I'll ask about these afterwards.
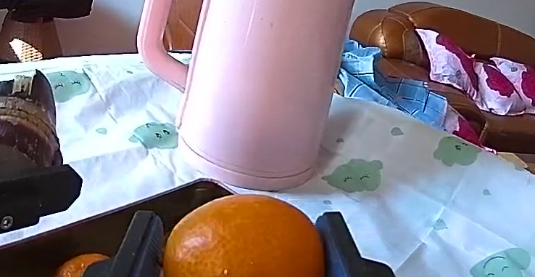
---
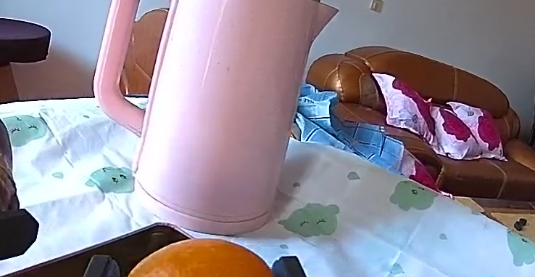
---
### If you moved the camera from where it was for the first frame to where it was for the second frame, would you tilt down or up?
Up.

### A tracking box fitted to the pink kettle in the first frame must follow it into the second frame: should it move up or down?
Down.

